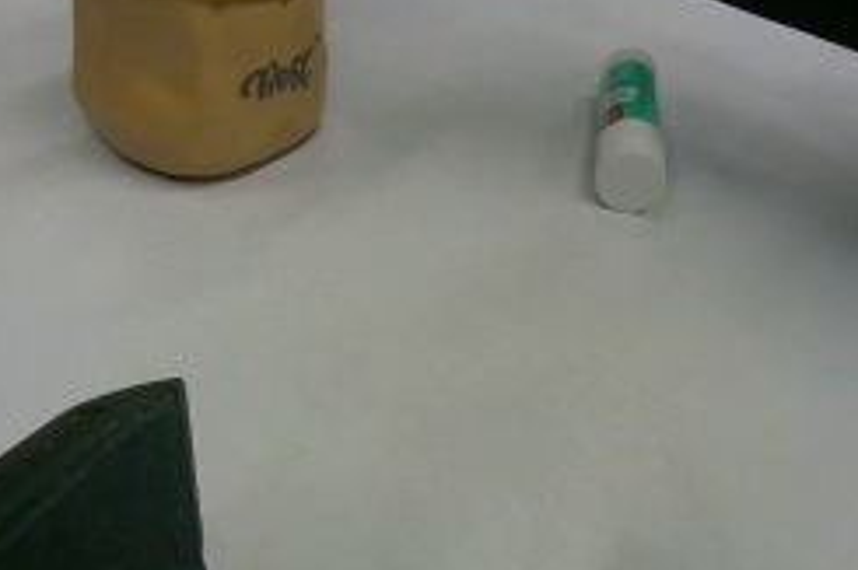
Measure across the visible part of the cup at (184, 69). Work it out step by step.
Physical size: about 7.8 cm
Endpoints: (75, 69), (323, 69)
Size in the image = 323 - 75 = 248 px
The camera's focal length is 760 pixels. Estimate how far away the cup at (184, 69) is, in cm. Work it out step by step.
Depth = focal length * physical size / size in the image = 760 * 7.8 / 248 = 23.9 cm
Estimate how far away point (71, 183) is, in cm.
24.4
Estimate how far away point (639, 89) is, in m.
0.307
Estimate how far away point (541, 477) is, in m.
0.194
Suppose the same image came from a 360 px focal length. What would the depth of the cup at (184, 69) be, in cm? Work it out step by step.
Depth = focal length * physical size / size in the image = 360 * 7.8 / 248 = 11.3 cm
